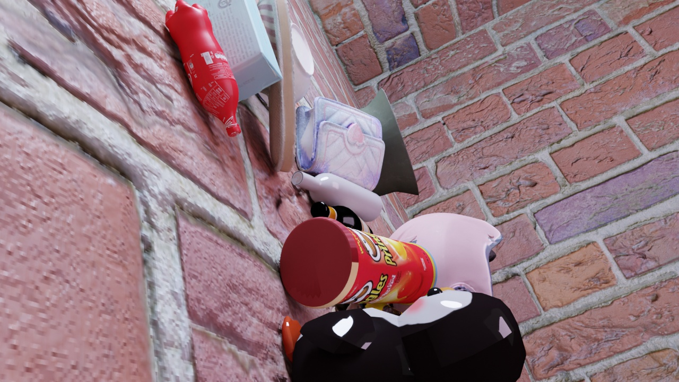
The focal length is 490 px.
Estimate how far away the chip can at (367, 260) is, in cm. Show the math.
Edges: (284, 243), (432, 286)
Actual size parallel to the image plane ≈ 17.4 cm
Apparent size = √((432 − 284)² + (286 − 243)²) = 154 px
Depth = focal length × actual size / apparent size = 490 × 17.4 / 154 = 55.4 cm
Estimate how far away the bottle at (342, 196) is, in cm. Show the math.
Edges: (292, 176), (381, 210)
Actual size parallel to the image plane ≈ 14.8 cm
Apparent size = √((381 − 292)² + (210 − 176)²) = 95 px
Depth = focal length × actual size / apparent size = 490 × 14.8 / 95 = 76.3 cm
